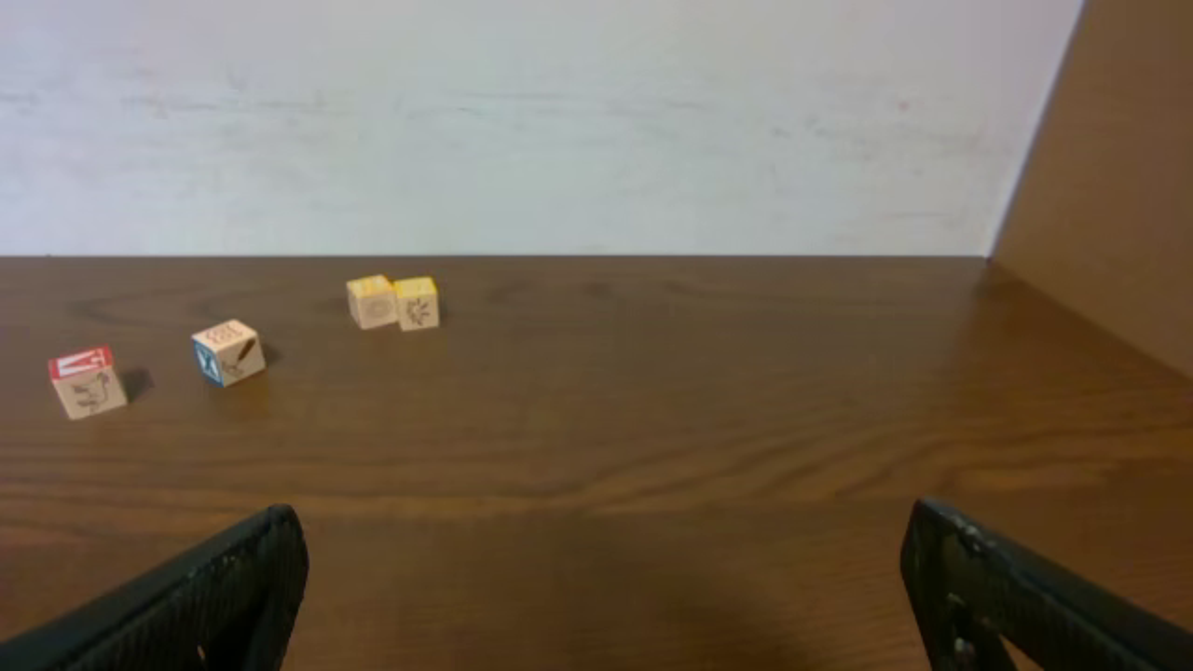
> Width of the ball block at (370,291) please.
35 mm
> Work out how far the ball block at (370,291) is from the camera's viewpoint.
461 mm
